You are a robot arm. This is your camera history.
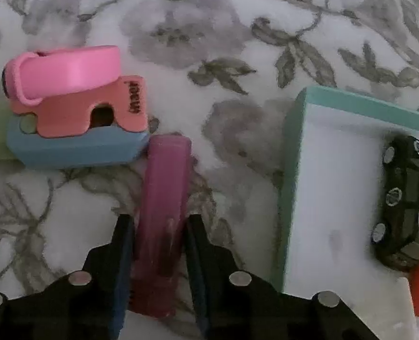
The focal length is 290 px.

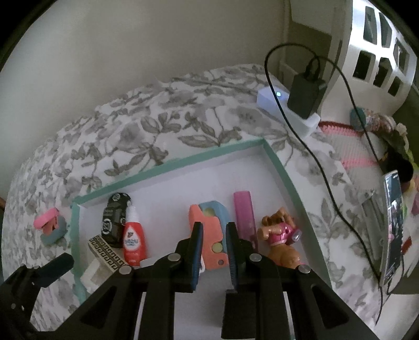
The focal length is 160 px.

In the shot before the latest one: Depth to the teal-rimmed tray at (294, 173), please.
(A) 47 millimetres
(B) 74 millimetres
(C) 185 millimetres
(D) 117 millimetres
(D) 117 millimetres
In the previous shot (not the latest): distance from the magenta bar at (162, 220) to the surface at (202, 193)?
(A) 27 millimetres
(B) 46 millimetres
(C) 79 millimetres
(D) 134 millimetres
(A) 27 millimetres
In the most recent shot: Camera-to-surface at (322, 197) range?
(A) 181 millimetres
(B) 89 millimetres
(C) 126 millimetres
(A) 181 millimetres
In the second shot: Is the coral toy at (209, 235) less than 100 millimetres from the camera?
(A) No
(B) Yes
(A) No
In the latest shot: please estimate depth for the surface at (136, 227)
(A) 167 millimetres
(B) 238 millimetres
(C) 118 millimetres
(A) 167 millimetres
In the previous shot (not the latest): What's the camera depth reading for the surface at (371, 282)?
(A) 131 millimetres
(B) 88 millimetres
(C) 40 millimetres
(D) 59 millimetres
(A) 131 millimetres
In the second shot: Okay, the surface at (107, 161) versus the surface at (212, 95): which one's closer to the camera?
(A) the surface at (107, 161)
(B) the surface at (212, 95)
(A) the surface at (107, 161)
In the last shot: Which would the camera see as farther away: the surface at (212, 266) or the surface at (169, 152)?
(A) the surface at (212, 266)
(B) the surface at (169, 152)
(B) the surface at (169, 152)
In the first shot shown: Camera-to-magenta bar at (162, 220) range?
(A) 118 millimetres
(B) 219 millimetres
(A) 118 millimetres
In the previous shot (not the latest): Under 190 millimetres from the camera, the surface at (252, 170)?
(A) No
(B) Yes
(B) Yes
